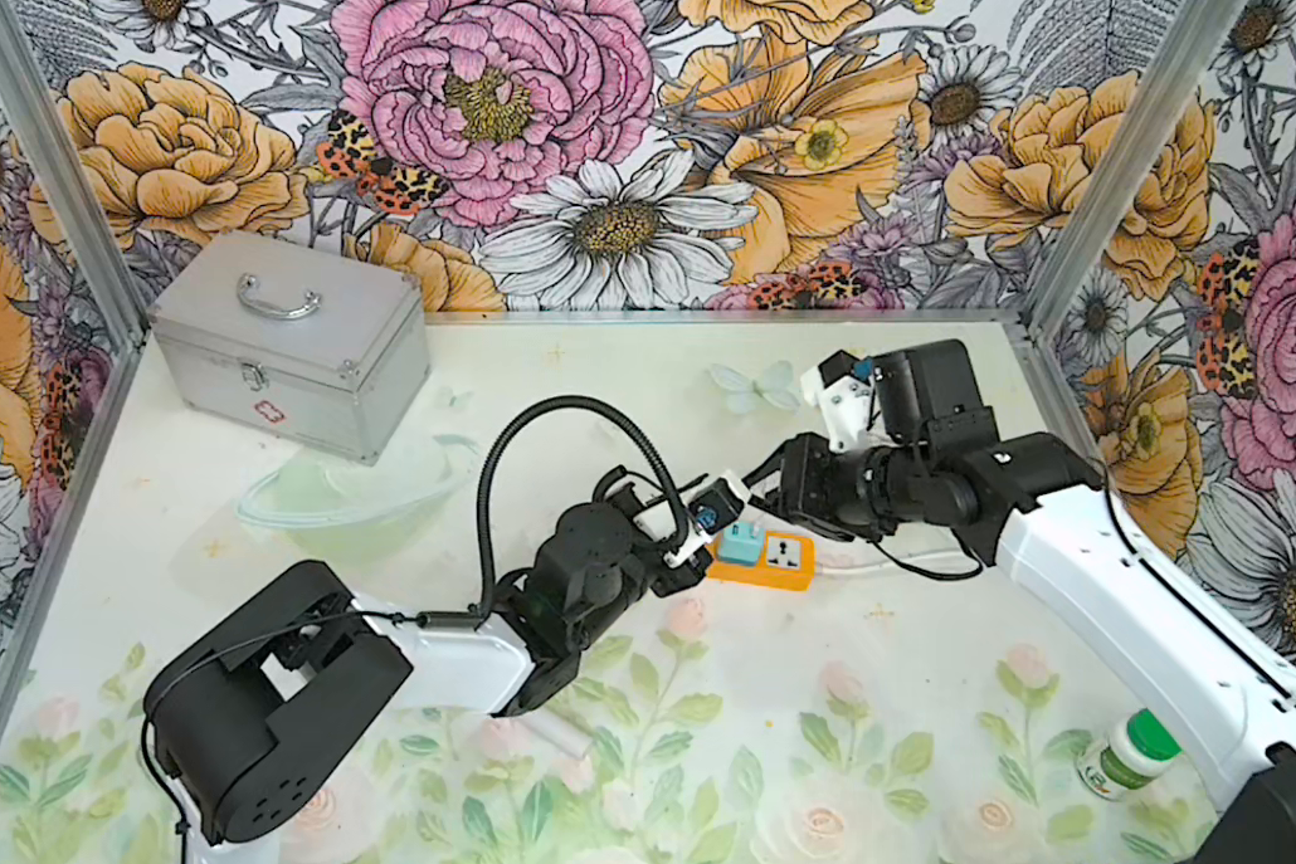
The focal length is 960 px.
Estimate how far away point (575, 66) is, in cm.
100.4
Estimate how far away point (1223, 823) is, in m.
0.441
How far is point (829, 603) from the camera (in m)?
0.981
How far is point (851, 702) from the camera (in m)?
0.914
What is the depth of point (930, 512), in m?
0.622
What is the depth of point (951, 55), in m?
0.998
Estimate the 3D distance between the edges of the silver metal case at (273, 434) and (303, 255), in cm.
20.6
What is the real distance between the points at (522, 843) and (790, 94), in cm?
79.8
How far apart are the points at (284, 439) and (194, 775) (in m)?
0.645
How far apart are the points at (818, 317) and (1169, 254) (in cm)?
40.0
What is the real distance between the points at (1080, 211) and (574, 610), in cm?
83.7
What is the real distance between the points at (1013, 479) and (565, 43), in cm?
63.9
